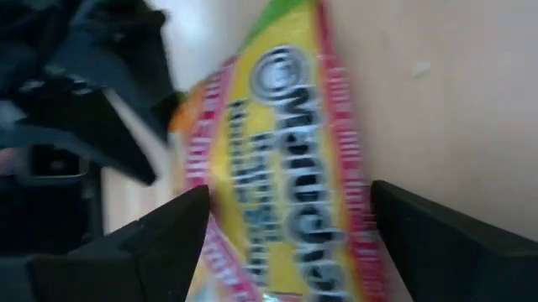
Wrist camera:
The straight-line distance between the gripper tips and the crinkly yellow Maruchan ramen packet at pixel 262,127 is 1.3in.
